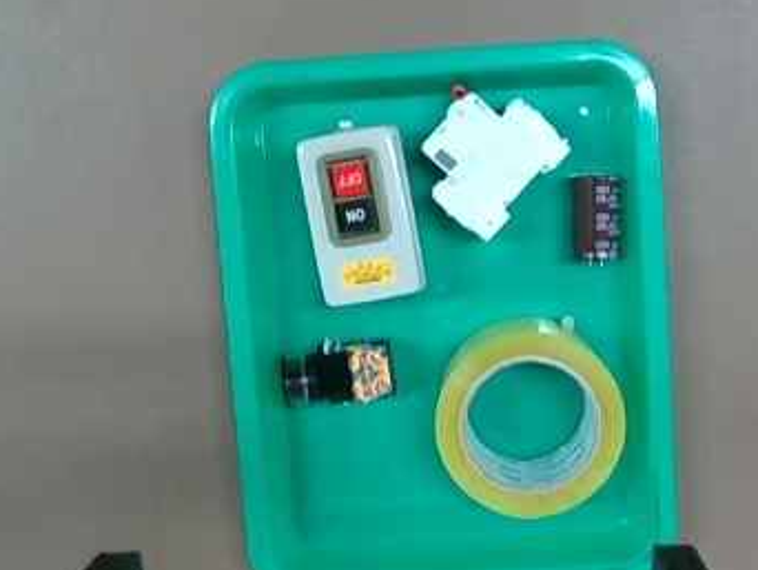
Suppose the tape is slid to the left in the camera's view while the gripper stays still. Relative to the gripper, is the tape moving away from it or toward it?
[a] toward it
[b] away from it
a
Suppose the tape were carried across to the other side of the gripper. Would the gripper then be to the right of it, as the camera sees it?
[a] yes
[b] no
a
